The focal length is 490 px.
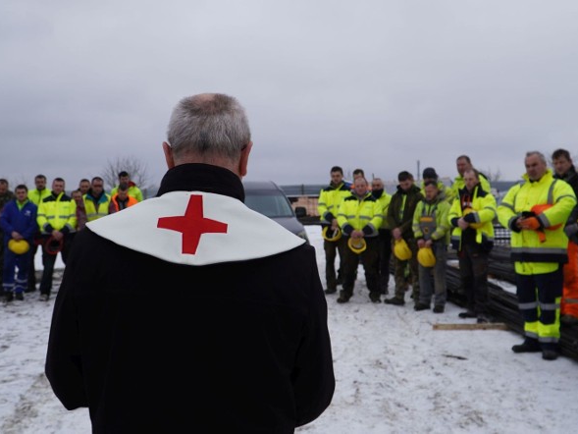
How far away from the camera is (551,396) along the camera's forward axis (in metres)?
4.42

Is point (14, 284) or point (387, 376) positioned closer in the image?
point (387, 376)

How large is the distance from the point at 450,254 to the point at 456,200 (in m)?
5.96

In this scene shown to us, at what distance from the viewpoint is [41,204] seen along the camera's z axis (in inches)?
348

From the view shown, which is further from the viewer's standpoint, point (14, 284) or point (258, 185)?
point (258, 185)

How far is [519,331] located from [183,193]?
610 centimetres

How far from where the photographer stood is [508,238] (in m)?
16.4

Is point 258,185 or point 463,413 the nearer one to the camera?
point 463,413

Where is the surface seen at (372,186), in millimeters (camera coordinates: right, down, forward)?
(1499, -558, 8907)

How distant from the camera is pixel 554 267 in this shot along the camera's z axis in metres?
5.34

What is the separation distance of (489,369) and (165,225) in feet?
15.5

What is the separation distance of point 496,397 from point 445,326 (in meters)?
2.28

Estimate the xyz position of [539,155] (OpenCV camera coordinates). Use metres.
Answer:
(2.78, -0.68, 5.55)

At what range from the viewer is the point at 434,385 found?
4.72 metres

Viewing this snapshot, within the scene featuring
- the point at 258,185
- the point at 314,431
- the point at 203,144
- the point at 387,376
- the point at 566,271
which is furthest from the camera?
the point at 258,185

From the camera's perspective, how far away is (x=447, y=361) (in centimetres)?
537

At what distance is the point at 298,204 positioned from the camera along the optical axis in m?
38.3

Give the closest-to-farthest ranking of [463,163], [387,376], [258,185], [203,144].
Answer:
[203,144] → [387,376] → [463,163] → [258,185]

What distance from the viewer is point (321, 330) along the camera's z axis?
4.99 ft

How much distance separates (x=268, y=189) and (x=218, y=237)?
30.1 ft

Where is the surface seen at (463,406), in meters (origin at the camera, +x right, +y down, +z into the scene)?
(1.48, 1.61, 4.22)

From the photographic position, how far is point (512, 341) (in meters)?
6.09

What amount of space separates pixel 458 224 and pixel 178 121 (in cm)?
590
